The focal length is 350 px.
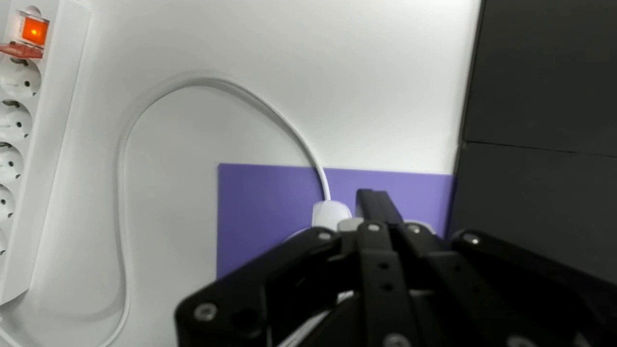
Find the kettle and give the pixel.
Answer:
[330, 215]

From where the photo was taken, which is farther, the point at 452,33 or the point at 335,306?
the point at 452,33

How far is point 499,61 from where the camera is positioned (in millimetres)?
357

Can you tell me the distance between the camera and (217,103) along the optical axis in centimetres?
37.0

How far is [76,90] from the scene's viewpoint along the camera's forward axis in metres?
0.371

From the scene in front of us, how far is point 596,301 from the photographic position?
9.2cm

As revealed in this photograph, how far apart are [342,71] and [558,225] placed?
28.4 centimetres

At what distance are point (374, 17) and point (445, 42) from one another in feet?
0.247

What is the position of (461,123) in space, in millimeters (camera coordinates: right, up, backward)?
(158, 54, -369)

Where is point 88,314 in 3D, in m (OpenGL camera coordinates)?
(-0.257, -0.162, -0.409)

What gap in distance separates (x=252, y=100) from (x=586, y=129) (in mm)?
346

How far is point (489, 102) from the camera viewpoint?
363mm

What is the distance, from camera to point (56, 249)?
398 mm

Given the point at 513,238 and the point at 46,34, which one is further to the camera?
the point at 513,238

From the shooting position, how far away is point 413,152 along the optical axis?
1.228ft

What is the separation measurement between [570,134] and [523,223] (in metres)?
0.102

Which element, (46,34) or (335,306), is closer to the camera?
(335,306)

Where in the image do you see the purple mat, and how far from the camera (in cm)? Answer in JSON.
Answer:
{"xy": [260, 202], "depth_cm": 38.5}

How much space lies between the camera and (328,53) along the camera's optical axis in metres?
0.361
